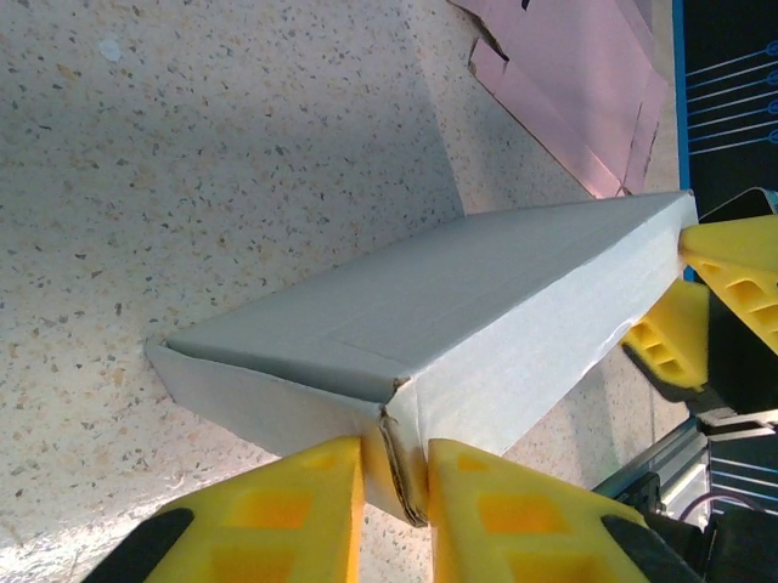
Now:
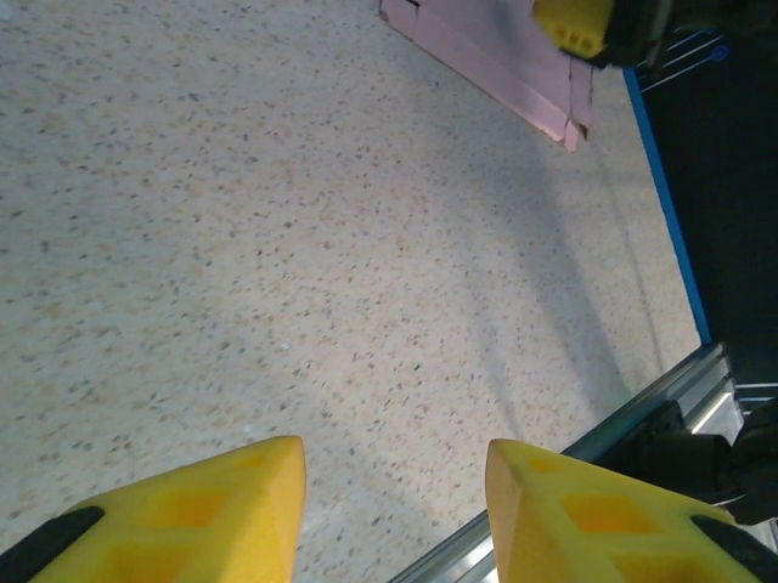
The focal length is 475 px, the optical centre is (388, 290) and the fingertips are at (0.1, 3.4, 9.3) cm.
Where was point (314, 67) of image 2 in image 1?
[398, 121]
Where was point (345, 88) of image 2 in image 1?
[423, 145]
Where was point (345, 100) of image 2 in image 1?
[421, 158]
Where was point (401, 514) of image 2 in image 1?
[399, 580]
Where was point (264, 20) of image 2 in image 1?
[358, 67]
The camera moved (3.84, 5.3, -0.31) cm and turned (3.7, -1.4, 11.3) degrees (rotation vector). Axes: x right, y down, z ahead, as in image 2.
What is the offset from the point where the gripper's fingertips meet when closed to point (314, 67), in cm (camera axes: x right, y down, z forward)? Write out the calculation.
In image 1: (398, 121)
Lens distortion: small
Without the rotation = (398, 121) rotated by (-3.7, 1.4, -11.3) degrees = (380, 155)
Shift in y = 155 - 67 = 88 px
Pixels from centre = 155 - 290 = -135 px
Depth = (focal length * move down - pixels from centre * move ahead) / shift = (475 * 5.3 - (-135) * (-0.31)) / 88 = (2517.5 - 41.85) / 88 = 2475.65 / 88 = 28.1 cm
Right of the camera: about -4.5 cm
Down from the camera: about -13.4 cm
From the fingertips = (right, down, depth) - fingertips = (-4.5, -13.4, 28.1) - (0.1, 3.4, 9.3) = (-4.6, -16.8, 18.8) cm
Would closing now pinch that exact spot? no
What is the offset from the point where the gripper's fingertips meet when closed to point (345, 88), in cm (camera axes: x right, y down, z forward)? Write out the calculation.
In image 1: (423, 145)
Lens distortion: small
Without the rotation = (423, 145) rotated by (-3.7, 1.4, -11.3) degrees = (408, 172)
Shift in y = 172 - 88 = 84 px
Pixels from centre = 172 - 290 = -118 px
Depth = (focal length * move down - pixels from centre * move ahead) / shift = (475 * 5.3 - (-118) * (-0.31)) / 84 = (2517.5 - 36.58) / 84 = 2480.92 / 84 = 29.5 cm
Right of the camera: about -2.7 cm
Down from the camera: about -12.7 cm
From the fingertips = (right, down, depth) - fingertips = (-2.7, -12.7, 29.5) - (0.1, 3.4, 9.3) = (-2.8, -16.1, 20.2) cm
Would closing now pinch that exact spot? no
